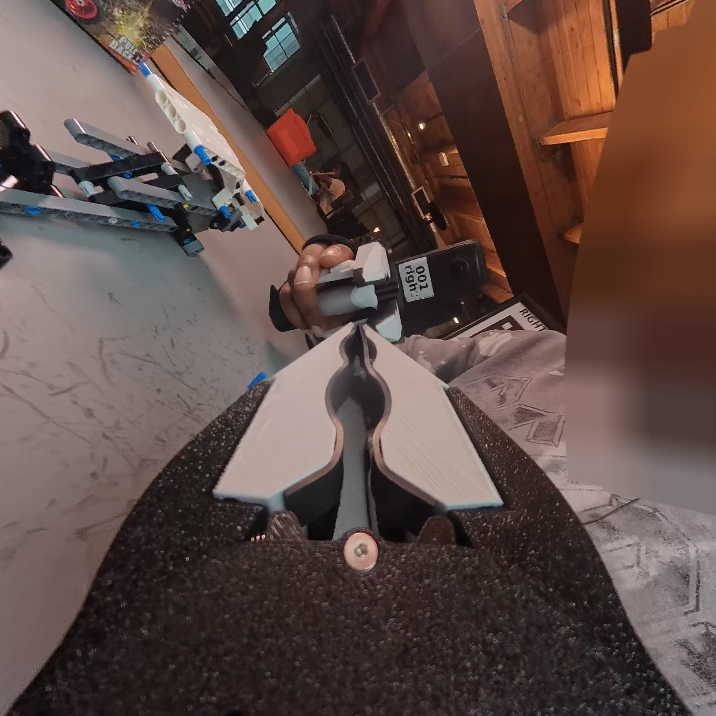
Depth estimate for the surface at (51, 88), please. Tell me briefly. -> The surface at (51, 88) sits about 8.7 inches away.
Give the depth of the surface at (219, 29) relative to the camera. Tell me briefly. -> Close to 124.6 inches.
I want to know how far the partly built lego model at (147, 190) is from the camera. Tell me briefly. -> That's 7.1 inches.
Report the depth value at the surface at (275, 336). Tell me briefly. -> 13.1 inches.
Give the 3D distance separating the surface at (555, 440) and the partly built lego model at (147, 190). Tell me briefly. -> approx 14.3 inches
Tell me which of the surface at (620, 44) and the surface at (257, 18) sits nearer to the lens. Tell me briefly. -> The surface at (620, 44).
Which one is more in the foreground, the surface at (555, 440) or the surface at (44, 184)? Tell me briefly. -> The surface at (44, 184).
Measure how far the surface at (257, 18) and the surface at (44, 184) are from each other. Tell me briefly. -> About 223.7 inches apart.
